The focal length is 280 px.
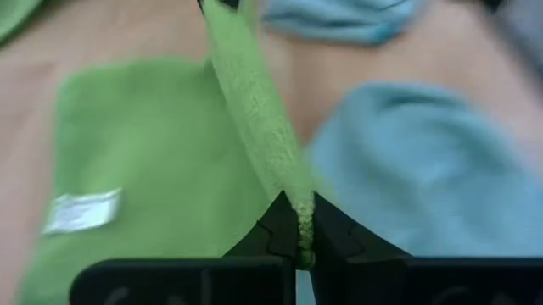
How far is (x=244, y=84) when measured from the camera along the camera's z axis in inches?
5.04

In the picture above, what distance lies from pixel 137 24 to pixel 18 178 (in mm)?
155

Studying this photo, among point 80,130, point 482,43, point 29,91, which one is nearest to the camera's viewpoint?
point 80,130

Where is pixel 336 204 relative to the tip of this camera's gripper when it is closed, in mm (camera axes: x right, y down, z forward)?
(23, 7, 35)

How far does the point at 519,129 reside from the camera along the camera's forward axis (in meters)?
0.183

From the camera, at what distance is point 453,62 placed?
21.7 centimetres

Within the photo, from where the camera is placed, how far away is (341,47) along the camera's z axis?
22.7cm

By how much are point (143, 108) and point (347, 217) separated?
164mm

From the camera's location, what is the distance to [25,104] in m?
0.194

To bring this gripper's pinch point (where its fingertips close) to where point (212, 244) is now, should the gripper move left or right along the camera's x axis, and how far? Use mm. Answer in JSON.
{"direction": "left", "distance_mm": 42}

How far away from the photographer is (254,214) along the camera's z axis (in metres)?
0.151

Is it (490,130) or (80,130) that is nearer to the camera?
(490,130)

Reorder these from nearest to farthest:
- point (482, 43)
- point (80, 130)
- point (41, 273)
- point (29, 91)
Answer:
point (41, 273)
point (80, 130)
point (29, 91)
point (482, 43)

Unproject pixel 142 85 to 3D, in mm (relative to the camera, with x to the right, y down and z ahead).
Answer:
(-96, -50, 199)

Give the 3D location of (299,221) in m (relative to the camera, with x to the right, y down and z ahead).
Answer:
(0.008, 0.020, 0.084)

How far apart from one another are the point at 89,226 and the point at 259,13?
213 mm

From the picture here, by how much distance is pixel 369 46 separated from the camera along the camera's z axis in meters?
0.227

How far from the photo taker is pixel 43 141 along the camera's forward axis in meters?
0.178

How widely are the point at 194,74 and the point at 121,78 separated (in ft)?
0.174

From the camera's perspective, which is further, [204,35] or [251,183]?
[204,35]

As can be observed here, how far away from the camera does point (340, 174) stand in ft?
0.507

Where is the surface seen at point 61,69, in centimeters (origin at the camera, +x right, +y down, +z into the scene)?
(-16.7, -6.7, 21.3)

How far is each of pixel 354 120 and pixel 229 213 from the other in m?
0.092

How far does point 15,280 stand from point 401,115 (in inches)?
8.82

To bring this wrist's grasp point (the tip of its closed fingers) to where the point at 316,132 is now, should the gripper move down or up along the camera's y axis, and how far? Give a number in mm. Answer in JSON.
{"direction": "up", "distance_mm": 34}

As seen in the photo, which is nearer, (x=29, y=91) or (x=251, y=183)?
(x=251, y=183)

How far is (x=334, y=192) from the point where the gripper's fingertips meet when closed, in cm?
4.6
